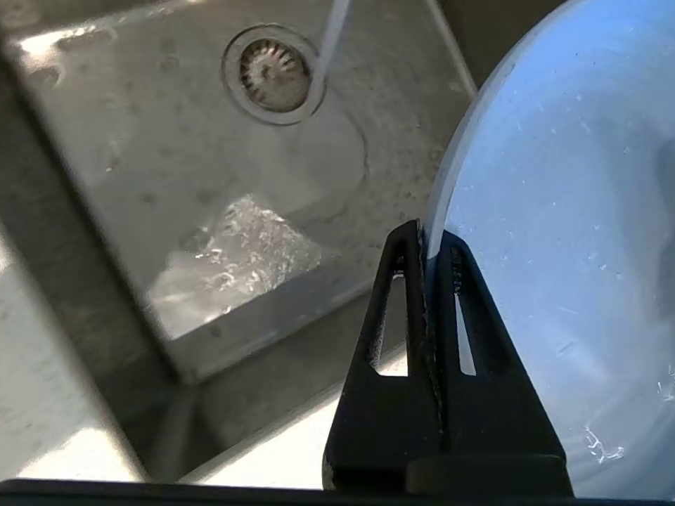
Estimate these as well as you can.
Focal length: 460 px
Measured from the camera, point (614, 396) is 0.181 metres away.
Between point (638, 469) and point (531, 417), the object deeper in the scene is point (638, 469).
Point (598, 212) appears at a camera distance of 0.168 metres.
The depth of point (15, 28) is 0.414 metres.
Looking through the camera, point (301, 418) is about 0.306 metres away.
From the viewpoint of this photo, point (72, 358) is 0.276 metres away.
